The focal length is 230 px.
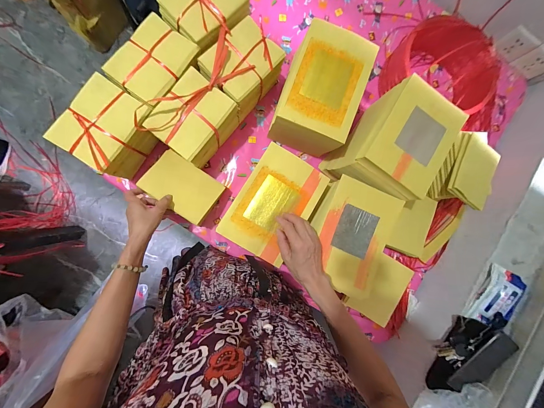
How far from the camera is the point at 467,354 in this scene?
506mm

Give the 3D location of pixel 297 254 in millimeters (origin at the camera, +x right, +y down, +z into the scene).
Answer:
(46, 93, 422)

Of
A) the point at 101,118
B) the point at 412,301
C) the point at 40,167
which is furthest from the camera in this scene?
the point at 40,167

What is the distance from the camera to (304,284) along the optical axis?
0.421m

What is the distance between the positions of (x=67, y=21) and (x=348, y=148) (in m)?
1.546

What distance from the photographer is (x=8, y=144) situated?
115.3 cm

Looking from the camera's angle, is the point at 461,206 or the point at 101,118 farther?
the point at 461,206

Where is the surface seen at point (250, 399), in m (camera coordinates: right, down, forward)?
(-0.018, 0.166, 0.195)

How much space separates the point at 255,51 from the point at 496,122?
823 mm

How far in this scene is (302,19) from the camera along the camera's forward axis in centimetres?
66.4

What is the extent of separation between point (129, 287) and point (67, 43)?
1.525 meters

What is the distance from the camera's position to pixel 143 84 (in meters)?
0.480

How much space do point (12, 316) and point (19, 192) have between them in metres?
0.681

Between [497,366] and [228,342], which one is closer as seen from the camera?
[228,342]

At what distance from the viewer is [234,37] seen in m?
0.507

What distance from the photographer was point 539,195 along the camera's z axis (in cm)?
60.9

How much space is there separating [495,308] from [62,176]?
1.797 m

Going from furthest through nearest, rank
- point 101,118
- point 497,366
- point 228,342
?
point 497,366 > point 101,118 > point 228,342

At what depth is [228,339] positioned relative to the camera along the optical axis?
243 millimetres

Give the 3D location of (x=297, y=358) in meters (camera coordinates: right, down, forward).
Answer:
(0.028, 0.169, 0.253)

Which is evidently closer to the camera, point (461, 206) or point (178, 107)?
point (178, 107)

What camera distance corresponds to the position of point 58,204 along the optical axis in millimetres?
1195

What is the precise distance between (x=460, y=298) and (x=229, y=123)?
718 millimetres
